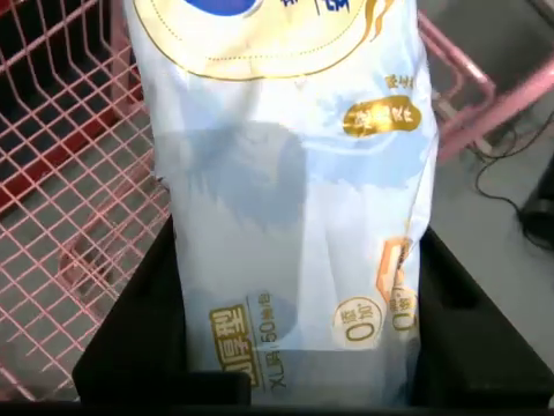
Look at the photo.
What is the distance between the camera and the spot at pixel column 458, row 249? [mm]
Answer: Approximately 1237 mm.
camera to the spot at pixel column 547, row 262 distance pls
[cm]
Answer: Approximately 128.9 cm.
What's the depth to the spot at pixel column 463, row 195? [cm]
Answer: Approximately 129.0 cm.
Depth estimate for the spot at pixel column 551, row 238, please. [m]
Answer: Approximately 1.237 m.
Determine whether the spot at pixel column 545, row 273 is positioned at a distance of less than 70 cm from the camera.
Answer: Nope.
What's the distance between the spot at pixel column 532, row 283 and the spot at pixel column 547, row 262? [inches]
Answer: Approximately 3.8 in.
